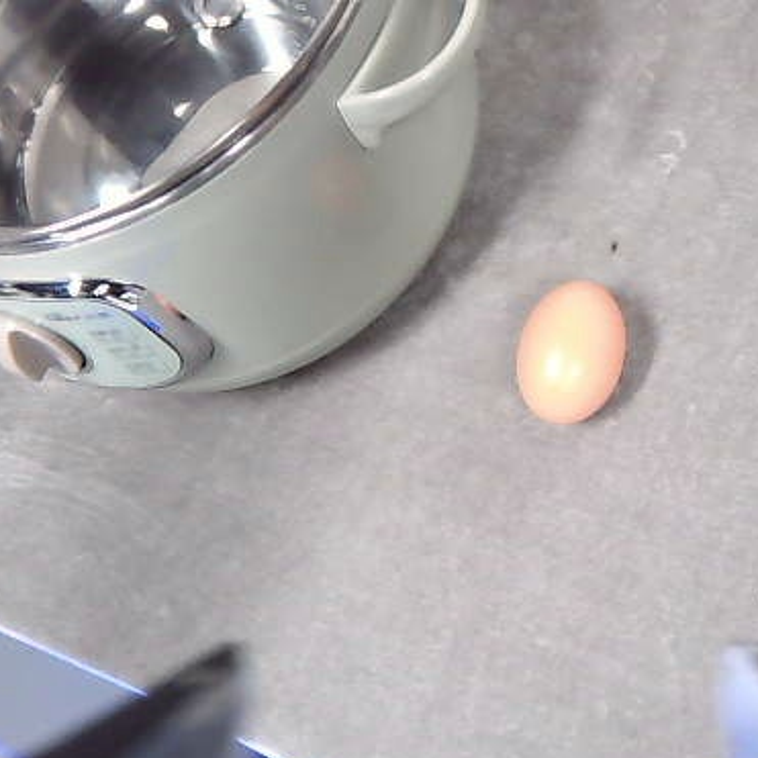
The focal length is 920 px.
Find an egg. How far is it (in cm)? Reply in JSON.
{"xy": [577, 336], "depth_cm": 35.9}
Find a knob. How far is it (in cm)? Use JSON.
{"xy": [27, 348], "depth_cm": 35.3}
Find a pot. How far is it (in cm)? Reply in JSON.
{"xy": [154, 193], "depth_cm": 29.8}
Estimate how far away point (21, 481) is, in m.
0.45
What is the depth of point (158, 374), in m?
0.37
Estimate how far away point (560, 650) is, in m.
0.36
